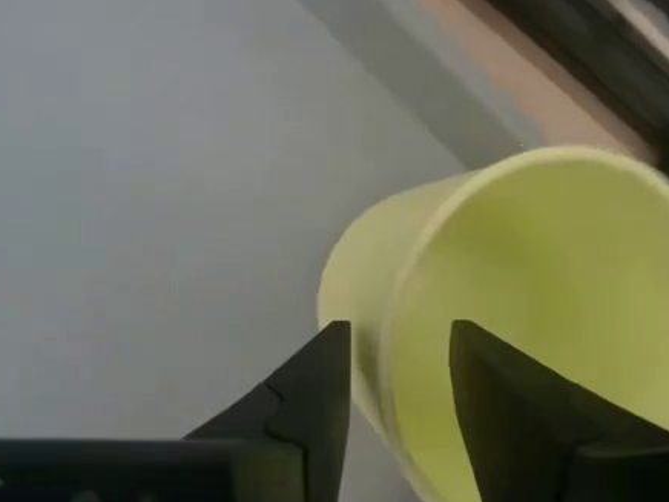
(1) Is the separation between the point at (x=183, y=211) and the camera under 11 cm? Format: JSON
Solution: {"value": false}
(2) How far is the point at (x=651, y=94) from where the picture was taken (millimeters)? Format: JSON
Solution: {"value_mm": 205}
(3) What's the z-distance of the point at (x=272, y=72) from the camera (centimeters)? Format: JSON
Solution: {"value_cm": 18.4}
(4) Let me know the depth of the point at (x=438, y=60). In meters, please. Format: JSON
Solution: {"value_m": 0.198}
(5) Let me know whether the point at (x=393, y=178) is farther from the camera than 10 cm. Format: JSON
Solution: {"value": true}
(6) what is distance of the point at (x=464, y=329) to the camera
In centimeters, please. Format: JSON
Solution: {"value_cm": 10.0}
